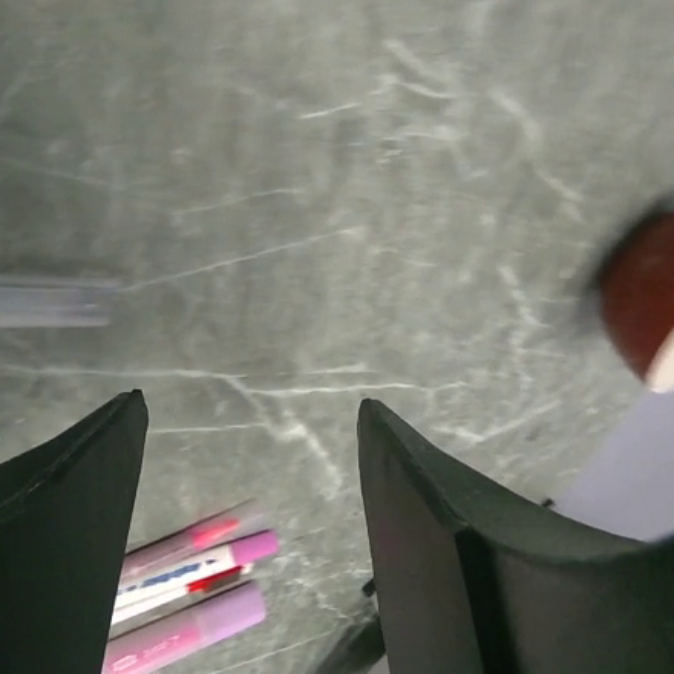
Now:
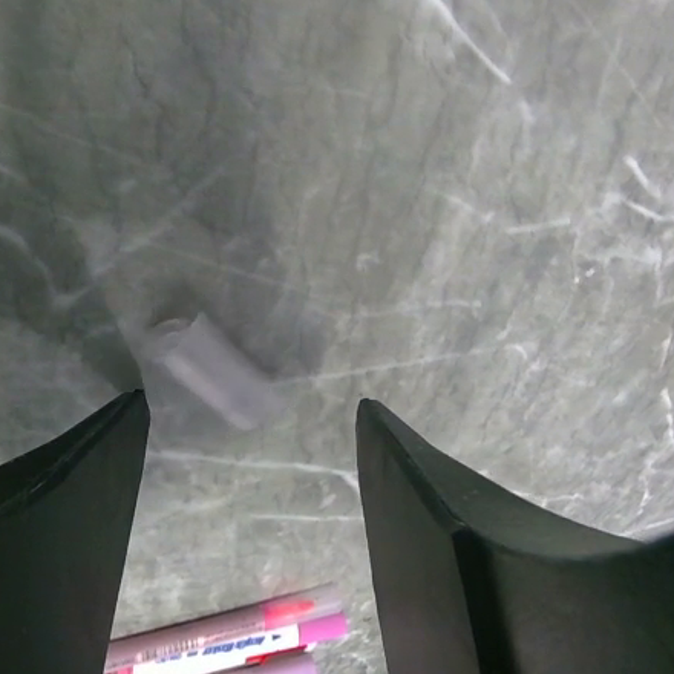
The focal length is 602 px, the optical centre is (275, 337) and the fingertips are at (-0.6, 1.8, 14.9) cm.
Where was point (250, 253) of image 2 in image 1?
[71, 156]
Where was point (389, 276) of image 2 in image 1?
[208, 169]
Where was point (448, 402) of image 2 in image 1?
[303, 293]
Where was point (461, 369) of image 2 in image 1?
[306, 258]
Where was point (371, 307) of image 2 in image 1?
[200, 201]
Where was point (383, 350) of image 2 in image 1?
[226, 243]
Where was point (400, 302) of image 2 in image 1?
[226, 194]
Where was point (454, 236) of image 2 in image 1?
[255, 126]
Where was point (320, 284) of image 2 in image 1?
[146, 182]
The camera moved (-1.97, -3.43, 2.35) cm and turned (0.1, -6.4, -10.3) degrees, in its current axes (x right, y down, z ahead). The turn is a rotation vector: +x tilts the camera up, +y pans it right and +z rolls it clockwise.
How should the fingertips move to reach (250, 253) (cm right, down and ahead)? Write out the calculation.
Same point in image 1: (71, 156)
Lens distortion: small
With the camera's turn undone = (71, 156) rotated by (-0.1, 6.4, 10.3) degrees = (177, 135)
Shift in y = 135 − 253 = -118 px
Pixels from centre = 135 − 337 = -202 px
Depth = (focal length × move down − pixels from centre × move ahead) ÷ shift = (602 × (-3.43) − (-202) × 2.35) ÷ (-118) = (-2064.86 − (-474.7)) ÷ (-118) = -1590.16 ÷ (-118) = 13.5 cm
Right of the camera = (x − centre x) × depth ÷ focal length = (250 − 275) × 13.5 ÷ 602 = -0.6 cm
Down from the camera = (y − centre y) × depth ÷ focal length = (253 − 337) × 13.5 ÷ 602 = -1.9 cm
From the fingertips = (right, down, depth) − fingertips = (-0.6, -1.9, 13.5) − (-0.6, 1.8, 14.9) = (0.0, -3.7, -1.4) cm
Between the fingers? no
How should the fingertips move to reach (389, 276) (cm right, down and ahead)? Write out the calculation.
Same point in image 1: (208, 169)
Lens distortion: small
With the camera's turn undone = (208, 169) rotated by (-0.1, 6.4, 10.3) degrees = (306, 167)
Shift in y = 167 − 276 = -109 px
Pixels from centre = 167 − 337 = -170 px
Depth = (focal length × move down − pixels from centre × move ahead) ÷ shift = (602 × (-3.43) − (-170) × 2.35) ÷ (-109) = (-2064.86 − (-399.5)) ÷ (-109) = -1665.36 ÷ (-109) = 15.3 cm
Right of the camera = (x − centre x) × depth ÷ focal length = (389 − 275) × 15.3 ÷ 602 = 2.9 cm
Down from the camera = (y − centre y) × depth ÷ focal length = (276 − 337) × 15.3 ÷ 602 = -1.6 cm
From the fingertips = (right, down, depth) − fingertips = (2.9, -1.6, 15.3) − (-0.6, 1.8, 14.9) = (3.5, -3.4, 0.4) cm
Between the fingers? no
